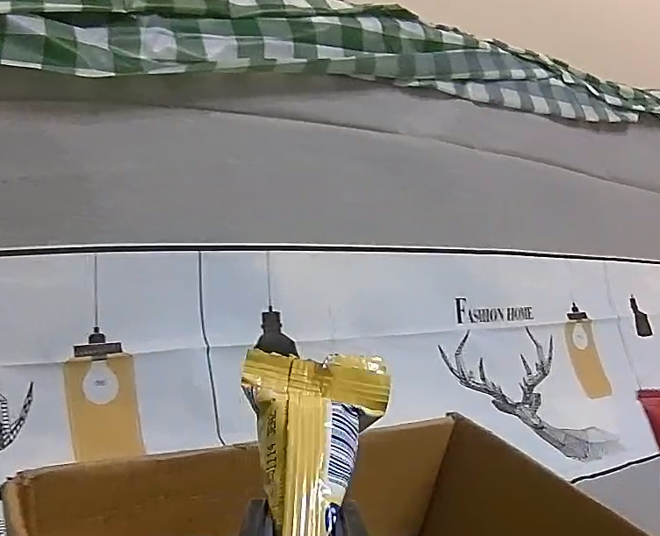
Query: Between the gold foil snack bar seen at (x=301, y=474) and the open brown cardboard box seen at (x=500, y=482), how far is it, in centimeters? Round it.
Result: Around 27 cm.
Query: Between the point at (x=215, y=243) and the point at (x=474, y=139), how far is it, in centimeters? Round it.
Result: Around 36 cm.
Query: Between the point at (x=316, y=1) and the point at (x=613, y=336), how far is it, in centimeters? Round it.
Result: Around 60 cm.
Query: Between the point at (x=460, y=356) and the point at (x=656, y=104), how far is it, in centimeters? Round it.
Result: Around 66 cm.
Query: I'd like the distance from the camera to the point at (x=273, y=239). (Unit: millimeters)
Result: It's roughly 618 mm from the lens.
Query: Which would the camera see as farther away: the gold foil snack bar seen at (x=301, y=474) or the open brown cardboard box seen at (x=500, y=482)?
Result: That's the open brown cardboard box.
